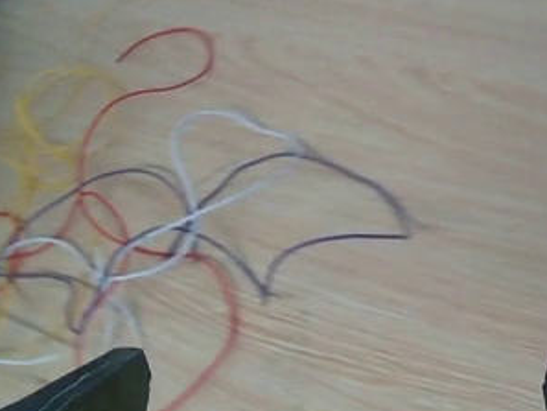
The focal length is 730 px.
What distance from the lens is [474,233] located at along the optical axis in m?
0.345

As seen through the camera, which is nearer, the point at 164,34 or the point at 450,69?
the point at 450,69

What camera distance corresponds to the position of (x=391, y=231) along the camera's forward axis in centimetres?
36.4

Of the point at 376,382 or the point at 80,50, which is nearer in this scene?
the point at 376,382

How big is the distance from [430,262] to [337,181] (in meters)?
0.075

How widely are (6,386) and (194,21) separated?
265 mm

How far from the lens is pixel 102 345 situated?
1.310ft

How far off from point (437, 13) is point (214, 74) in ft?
0.477

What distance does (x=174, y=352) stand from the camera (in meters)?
0.378

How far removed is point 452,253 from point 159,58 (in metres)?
0.259

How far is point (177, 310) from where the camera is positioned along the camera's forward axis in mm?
391

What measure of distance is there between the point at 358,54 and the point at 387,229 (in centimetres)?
12.4

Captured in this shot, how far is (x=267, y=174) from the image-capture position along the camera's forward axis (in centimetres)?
41.6

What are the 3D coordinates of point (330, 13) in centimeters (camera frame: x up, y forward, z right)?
(12.0, 46.1, 3.4)

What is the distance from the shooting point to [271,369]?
35.0cm

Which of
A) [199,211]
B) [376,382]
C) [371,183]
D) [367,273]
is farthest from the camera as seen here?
[199,211]

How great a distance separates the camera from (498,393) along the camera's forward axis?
30.0cm

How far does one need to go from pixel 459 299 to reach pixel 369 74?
6.11 inches

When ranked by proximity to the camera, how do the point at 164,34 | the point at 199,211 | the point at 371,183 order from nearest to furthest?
the point at 371,183
the point at 199,211
the point at 164,34

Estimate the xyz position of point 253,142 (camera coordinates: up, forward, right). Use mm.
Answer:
(37, 432, -14)

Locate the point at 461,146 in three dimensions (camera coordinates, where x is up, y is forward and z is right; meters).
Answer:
(0.032, 0.374, 0.096)

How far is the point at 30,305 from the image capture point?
435mm

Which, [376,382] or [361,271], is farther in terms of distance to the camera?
[361,271]
